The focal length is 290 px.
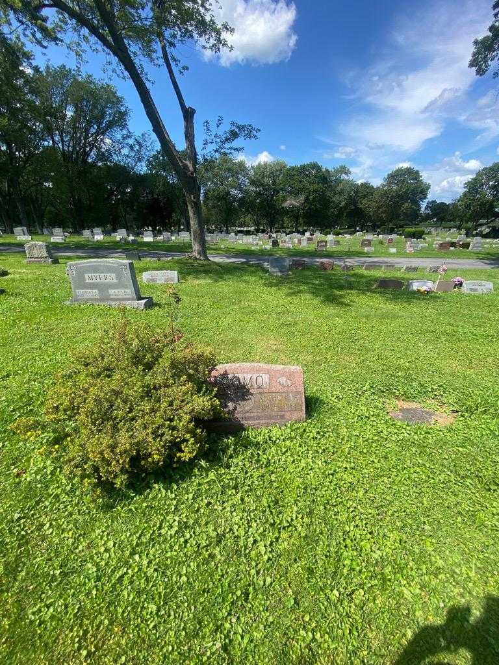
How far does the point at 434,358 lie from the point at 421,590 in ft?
13.4

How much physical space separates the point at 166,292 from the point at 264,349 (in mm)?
4491

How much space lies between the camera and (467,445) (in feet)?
10.7

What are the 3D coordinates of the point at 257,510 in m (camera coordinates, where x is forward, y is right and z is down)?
(2.51, 0.07, 1.54)

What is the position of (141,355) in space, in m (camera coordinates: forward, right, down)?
(3.32, -1.24, 0.26)

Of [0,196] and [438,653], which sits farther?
[0,196]

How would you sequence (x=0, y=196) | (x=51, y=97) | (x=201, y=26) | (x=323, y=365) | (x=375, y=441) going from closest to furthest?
(x=375, y=441), (x=323, y=365), (x=201, y=26), (x=51, y=97), (x=0, y=196)

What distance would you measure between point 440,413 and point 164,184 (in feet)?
153

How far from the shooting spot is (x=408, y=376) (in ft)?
15.0

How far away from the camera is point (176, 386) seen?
2.91 meters

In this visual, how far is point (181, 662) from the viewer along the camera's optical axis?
5.52ft

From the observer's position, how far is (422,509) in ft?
8.27

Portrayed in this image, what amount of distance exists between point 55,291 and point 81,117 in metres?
37.6

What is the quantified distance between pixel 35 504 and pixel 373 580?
277cm

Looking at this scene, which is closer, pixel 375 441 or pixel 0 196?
pixel 375 441

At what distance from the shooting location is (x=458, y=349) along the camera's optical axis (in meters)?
5.57

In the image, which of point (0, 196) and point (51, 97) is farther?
point (0, 196)

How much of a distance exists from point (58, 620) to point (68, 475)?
113 centimetres

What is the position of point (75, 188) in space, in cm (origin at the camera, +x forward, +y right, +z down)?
(3541, -2127, -1761)

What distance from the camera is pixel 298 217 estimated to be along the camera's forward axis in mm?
57812

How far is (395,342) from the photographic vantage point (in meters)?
5.84

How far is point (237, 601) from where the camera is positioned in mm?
1934

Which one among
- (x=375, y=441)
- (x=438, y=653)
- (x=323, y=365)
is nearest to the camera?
(x=438, y=653)
